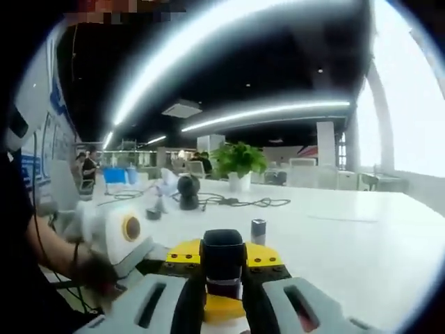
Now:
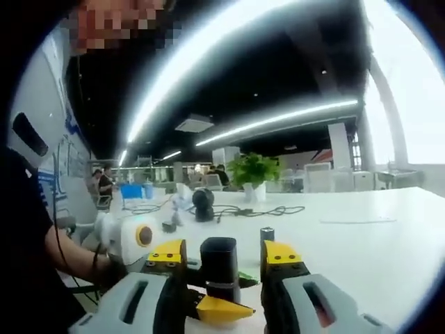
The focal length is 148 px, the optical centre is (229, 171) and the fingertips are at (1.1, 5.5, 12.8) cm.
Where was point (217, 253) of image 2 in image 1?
[220, 248]
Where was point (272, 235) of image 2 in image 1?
[264, 227]
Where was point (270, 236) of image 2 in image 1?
[262, 228]
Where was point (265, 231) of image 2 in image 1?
[256, 222]
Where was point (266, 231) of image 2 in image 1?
[258, 223]
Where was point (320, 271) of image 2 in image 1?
[303, 271]
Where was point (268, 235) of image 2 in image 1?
[260, 227]
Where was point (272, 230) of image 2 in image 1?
[264, 222]
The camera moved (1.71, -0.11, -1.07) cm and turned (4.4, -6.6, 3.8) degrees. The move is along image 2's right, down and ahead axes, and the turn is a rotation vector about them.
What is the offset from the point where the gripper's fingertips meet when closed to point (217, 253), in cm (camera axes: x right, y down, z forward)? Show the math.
Same point in image 1: (220, 248)
Lens distortion: significant, but it mostly cancels in the depth
Corrected for the turn = (220, 248) rotated by (-4.4, 6.6, -3.8) degrees = (243, 263)
Parallax in x = 243 - 217 = 26 px
Pixels from centre = 243 - 229 = 14 px
Depth = (focal length * move right - pixels from centre * move ahead) / parallax = (148 * 1.71 - 14 * (-1.07)) / 26 = (253.08 - (-14.98)) / 26 = 268.06 / 26 = 10.3 cm
Right of the camera ~ -1.0 cm
Down from the camera ~ 6.5 cm
Offset = (right, down, depth) - fingertips = (-1.0, 6.5, 10.3) - (1.1, 5.5, 12.8) = (-2.1, 1.0, -2.5) cm
Between the fingers? maybe
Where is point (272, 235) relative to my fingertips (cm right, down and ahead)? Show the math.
Same point in image 1: (264, 227)
Lens distortion: too large to triangulate
Depth by eye ~ 24.9 cm
Right of the camera ~ 8.1 cm
Down from the camera ~ 12.0 cm
Offset = (right, down, depth) - fingertips = (8.1, 12.0, 24.9) - (1.1, 5.5, 12.8) = (7.0, 6.5, 12.1) cm
Between the fingers? no
